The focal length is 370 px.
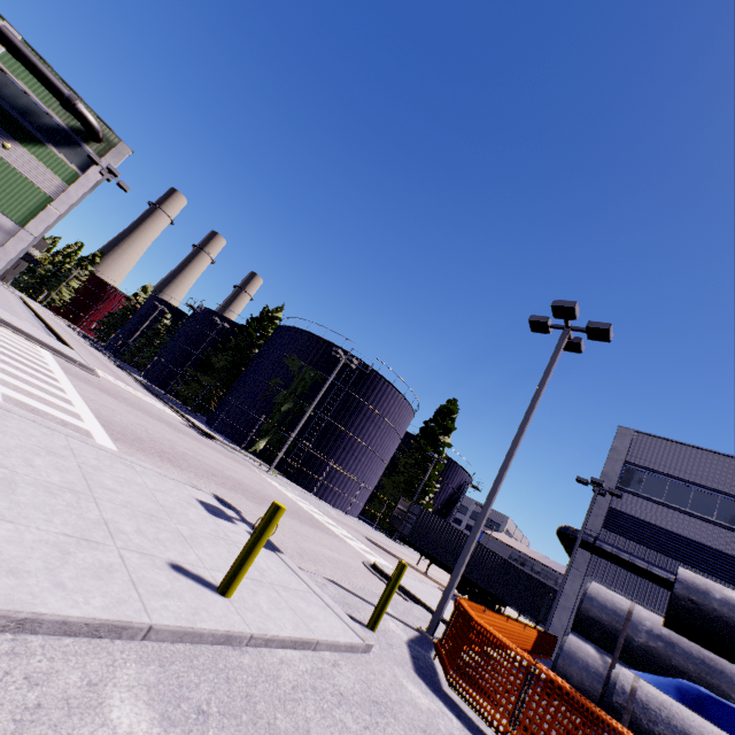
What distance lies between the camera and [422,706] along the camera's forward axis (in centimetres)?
521

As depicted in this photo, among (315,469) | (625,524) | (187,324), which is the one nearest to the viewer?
(625,524)

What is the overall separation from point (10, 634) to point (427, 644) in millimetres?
8435

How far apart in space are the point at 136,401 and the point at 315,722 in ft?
67.9

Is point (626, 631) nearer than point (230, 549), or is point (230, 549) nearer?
point (230, 549)

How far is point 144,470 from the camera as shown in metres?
7.46

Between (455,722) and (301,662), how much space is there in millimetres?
2835

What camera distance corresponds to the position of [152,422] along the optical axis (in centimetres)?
1648

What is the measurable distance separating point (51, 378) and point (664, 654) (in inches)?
810

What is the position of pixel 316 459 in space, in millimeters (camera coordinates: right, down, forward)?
(-4391, 7944, 31578)

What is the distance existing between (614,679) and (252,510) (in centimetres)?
947

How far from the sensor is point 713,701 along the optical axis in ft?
25.1

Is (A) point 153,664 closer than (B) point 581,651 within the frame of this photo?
Yes

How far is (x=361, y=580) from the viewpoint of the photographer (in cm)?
1135

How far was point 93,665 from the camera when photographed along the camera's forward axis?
8.66 feet

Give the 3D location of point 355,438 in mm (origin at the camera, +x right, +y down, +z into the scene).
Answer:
(-1093, 6402, 33312)

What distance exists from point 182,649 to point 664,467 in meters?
28.6

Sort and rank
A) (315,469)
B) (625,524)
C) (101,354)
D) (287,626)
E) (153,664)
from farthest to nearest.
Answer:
(101,354)
(315,469)
(625,524)
(287,626)
(153,664)

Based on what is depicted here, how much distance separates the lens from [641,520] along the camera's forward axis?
22.2 metres

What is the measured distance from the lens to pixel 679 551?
20625 mm

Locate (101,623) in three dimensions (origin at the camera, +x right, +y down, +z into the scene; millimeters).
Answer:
(-2093, 2011, 2893)

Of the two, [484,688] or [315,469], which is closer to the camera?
[484,688]

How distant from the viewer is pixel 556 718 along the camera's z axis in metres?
5.42
